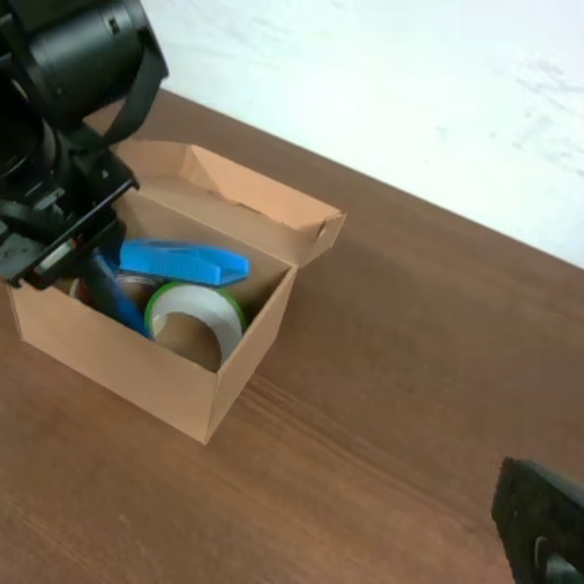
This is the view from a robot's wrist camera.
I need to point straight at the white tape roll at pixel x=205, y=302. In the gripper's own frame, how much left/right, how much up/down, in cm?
4.0 centimeters to the left, then 12.9 centimeters down
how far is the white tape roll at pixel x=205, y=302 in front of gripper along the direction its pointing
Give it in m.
around 0.342 meters
